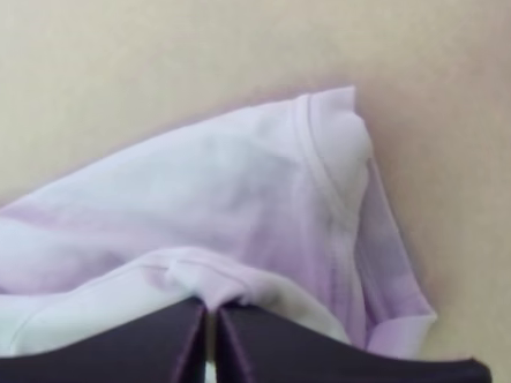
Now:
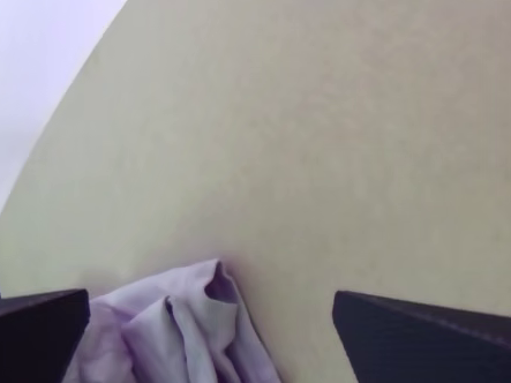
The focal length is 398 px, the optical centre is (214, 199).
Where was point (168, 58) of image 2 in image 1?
out of view
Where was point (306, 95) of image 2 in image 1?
[127, 17]
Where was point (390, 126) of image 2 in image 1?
[202, 47]
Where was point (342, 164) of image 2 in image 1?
[149, 85]
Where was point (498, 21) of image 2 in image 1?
out of view
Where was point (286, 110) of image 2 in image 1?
[106, 31]
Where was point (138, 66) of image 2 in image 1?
out of view
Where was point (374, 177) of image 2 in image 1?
[179, 98]
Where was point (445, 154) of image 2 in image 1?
[256, 76]
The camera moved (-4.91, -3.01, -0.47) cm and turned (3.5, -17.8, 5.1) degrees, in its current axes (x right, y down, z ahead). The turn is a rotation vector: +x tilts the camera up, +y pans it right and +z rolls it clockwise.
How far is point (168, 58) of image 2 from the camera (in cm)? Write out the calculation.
Match in image 1: out of view, so can't triangulate
Depth by eye ≈ 32.6 cm
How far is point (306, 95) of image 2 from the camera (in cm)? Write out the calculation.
Match in image 1: (127, 17)
Lens distortion: too large to triangulate
Depth by eye ≈ 24.0 cm
